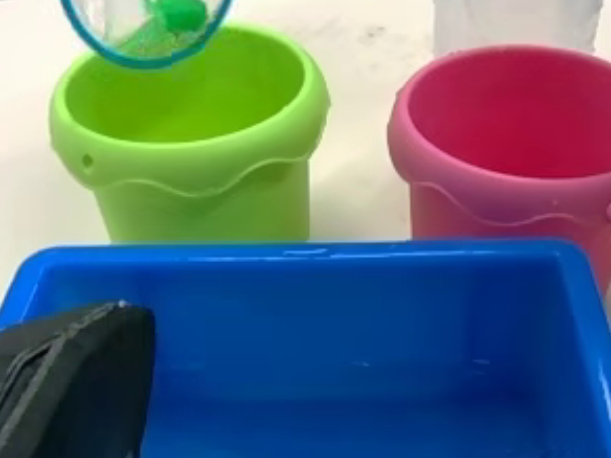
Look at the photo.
What is the depth value of the spot at 530,423?

The spot at 530,423 sits about 27.7 centimeters away.

I'm trying to tell which is farther from the camera, the spot at 446,377 or the spot at 91,390.

It's the spot at 446,377.

which one is more distant the spot at 122,377 or the spot at 264,34

The spot at 264,34 sits farther back.

Need depth of the spot at 465,42 from the camera.

I'd estimate 41.8 centimeters.

